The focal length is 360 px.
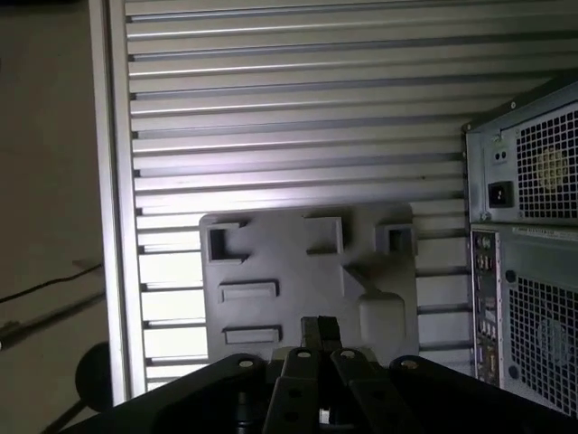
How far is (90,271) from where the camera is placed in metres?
1.186

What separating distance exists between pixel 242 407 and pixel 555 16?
1.531ft

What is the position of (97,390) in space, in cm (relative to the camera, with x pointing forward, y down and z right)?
(117.7, 56.3, -64.1)

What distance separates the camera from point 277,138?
0.369 metres

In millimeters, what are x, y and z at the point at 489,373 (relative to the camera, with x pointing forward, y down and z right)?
(335, 145, 190)

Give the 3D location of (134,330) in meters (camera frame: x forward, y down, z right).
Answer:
(0.373, 0.115, -0.163)

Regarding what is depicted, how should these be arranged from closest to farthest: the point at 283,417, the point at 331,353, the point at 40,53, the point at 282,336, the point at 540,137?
the point at 283,417 → the point at 331,353 → the point at 540,137 → the point at 282,336 → the point at 40,53

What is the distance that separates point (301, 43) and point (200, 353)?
0.338 meters

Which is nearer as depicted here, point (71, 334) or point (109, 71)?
point (109, 71)

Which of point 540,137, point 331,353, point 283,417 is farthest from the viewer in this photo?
point 540,137

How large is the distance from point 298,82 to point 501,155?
0.679ft

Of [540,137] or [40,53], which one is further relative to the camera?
[40,53]

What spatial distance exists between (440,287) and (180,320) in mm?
274

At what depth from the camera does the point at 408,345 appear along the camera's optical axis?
0.368 metres

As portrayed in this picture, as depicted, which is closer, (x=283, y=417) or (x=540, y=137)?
(x=283, y=417)

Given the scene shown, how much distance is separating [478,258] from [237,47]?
0.322 m

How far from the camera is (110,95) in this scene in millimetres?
372

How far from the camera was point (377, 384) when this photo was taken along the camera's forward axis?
0.093 meters

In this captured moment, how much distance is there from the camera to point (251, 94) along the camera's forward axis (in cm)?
36.8

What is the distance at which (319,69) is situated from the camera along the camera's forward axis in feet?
1.204

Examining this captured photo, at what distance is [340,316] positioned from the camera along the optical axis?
0.365m

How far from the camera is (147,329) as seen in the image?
37.4 cm

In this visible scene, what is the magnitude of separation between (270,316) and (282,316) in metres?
0.012
